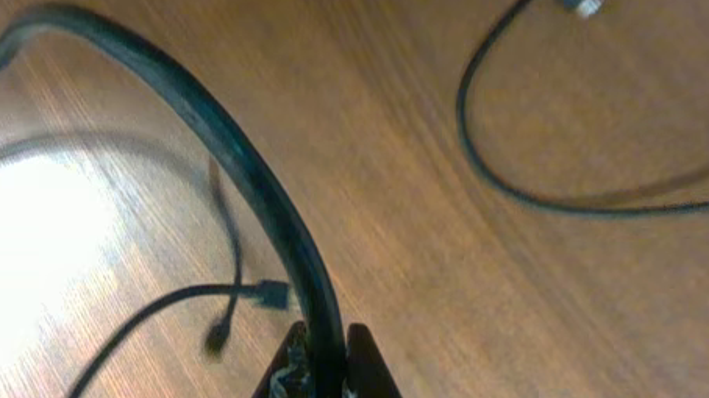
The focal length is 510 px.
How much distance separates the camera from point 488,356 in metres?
0.347

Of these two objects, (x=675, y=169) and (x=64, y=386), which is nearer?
(x=675, y=169)

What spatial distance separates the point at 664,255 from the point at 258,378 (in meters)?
0.286

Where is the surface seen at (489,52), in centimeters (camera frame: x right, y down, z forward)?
(9.5, -10.4, 35.6)

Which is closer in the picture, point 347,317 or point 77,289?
point 347,317

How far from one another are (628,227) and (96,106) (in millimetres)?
397

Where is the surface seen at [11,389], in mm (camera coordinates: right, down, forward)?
(-261, 145, 384)

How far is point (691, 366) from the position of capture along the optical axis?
333mm

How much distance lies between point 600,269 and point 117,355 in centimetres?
34.7

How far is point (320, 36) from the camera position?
37.0cm

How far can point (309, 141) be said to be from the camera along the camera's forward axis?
0.367 meters

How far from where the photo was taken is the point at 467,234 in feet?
1.154

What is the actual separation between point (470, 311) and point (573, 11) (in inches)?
8.68

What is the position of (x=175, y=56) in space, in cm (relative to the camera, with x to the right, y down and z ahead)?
(-13.8, -11.0, 38.2)

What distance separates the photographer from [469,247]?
0.351 metres

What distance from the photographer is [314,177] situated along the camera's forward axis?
0.365 meters

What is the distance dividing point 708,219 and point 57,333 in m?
0.467

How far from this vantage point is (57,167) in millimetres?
388

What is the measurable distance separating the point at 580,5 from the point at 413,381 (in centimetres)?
28.1

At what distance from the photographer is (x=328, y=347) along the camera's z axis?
0.083 metres
